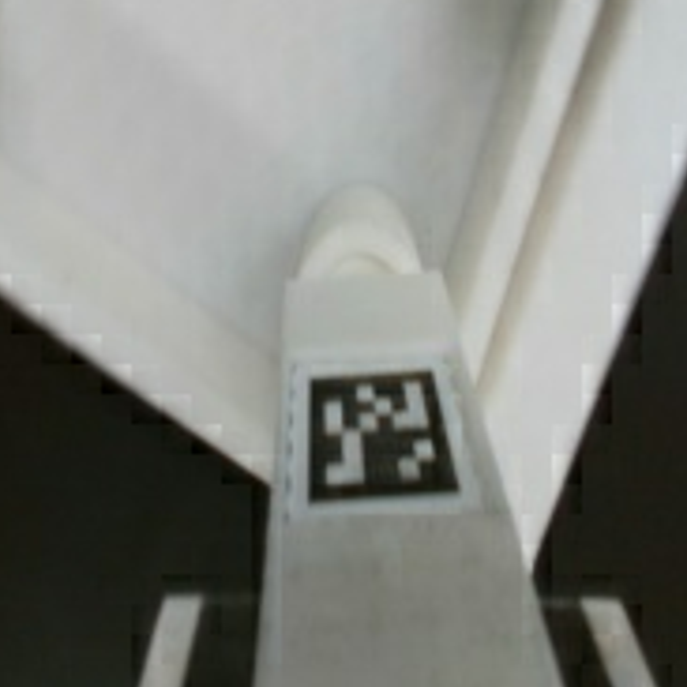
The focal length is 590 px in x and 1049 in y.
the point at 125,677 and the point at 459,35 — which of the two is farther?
the point at 125,677

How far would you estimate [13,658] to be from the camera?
0.179 metres

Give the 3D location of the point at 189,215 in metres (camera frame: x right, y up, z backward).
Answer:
(-0.040, 0.019, -0.154)

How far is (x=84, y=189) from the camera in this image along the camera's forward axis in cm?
15.3

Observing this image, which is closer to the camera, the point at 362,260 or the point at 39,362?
the point at 362,260

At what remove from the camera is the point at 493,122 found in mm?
146

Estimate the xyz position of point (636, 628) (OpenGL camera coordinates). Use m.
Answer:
(0.086, -0.047, -0.175)

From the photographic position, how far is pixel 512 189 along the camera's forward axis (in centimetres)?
12.6

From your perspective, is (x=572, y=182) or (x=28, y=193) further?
(x=28, y=193)

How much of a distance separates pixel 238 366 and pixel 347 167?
40 millimetres

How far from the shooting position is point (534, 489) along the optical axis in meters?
0.137

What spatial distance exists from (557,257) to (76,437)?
129 mm

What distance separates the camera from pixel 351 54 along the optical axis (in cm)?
14.7

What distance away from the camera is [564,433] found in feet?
0.442

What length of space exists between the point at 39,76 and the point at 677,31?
14.7cm

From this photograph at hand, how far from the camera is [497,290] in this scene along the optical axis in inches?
5.09

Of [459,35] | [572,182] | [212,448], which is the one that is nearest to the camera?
[572,182]

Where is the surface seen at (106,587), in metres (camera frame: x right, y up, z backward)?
(-0.069, -0.040, -0.174)

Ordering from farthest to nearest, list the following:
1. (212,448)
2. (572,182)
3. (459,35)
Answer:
(212,448) → (459,35) → (572,182)

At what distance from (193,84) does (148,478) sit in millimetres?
63

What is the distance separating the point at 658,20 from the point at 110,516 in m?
0.154

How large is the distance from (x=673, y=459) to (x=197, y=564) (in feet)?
0.444

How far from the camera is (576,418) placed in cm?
13.4
